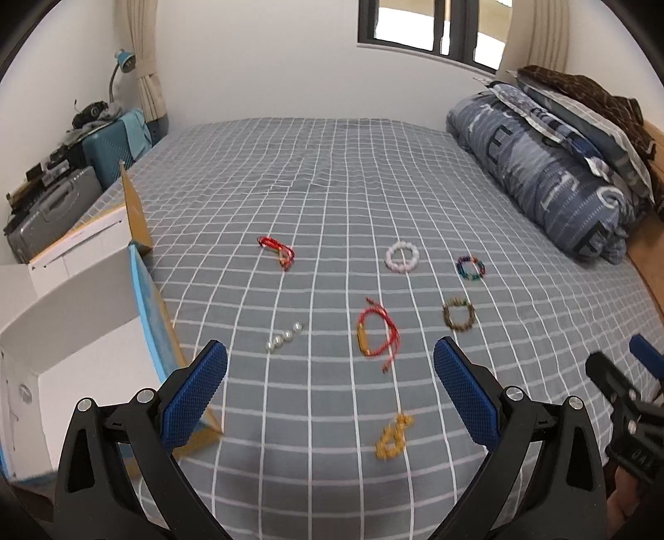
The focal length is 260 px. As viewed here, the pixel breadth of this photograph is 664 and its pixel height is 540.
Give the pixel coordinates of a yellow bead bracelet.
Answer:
(393,437)

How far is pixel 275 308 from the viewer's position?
344 millimetres

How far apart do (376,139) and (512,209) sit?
567 millimetres

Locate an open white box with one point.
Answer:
(79,332)

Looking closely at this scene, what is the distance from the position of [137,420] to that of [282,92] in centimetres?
123.8

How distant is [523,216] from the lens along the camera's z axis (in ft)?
2.056

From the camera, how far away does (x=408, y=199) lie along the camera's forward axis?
0.623 m

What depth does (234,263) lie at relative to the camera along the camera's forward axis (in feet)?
1.339

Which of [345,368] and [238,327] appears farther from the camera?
[238,327]

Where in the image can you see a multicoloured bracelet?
(470, 267)

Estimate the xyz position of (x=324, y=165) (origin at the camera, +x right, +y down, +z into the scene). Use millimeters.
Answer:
(-21, -333, 745)

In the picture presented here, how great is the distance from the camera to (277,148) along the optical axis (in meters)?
0.833

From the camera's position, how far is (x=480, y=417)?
6.4 centimetres

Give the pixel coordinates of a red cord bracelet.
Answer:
[376, 332]

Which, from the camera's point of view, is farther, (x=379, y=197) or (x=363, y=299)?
(x=379, y=197)

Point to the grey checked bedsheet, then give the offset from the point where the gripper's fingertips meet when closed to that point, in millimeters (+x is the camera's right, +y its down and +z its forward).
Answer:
(332, 175), offset (5, -318, 569)

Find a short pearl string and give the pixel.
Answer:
[284,337]

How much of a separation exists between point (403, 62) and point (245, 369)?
4.078 feet

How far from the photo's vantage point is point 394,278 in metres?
0.397

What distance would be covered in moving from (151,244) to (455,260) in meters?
0.601

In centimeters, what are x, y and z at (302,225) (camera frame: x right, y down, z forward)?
(-5.7, -9.6, 50.4)

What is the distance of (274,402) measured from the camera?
25.2cm

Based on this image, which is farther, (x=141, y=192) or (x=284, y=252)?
(x=141, y=192)
